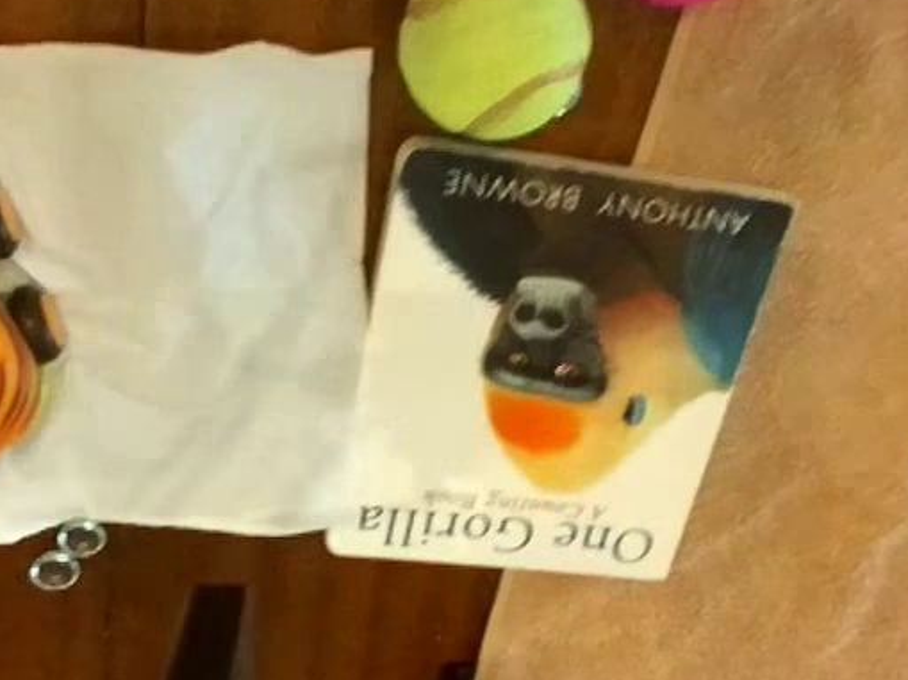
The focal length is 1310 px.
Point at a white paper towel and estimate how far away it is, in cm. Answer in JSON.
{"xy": [177, 161], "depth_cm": 47.4}
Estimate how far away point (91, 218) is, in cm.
47.9
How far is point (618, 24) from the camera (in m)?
0.480
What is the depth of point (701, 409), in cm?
56.7
